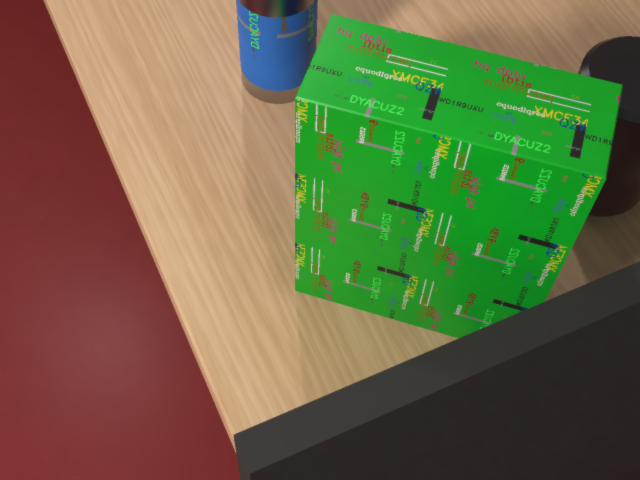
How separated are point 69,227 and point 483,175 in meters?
1.092

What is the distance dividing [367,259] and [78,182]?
1027 mm

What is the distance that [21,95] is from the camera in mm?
1567

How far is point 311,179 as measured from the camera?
1.612 ft

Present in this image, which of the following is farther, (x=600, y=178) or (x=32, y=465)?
(x=32, y=465)

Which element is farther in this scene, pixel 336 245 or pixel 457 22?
pixel 457 22

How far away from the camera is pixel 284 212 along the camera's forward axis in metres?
0.638

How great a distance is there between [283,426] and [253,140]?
0.984ft

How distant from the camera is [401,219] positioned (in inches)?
19.54

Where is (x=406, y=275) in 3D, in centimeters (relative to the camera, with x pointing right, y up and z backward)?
(5.2, -2.1, -54.3)

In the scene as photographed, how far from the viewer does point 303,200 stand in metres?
0.511

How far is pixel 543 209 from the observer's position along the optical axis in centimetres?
45.1

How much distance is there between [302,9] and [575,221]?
26.3 cm

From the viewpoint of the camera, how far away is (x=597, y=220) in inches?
25.23

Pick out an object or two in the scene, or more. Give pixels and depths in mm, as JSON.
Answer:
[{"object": "box", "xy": [441, 176], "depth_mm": 454}]

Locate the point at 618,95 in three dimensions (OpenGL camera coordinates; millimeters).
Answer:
(147, 71, -444)

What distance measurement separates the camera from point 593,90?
44.5cm
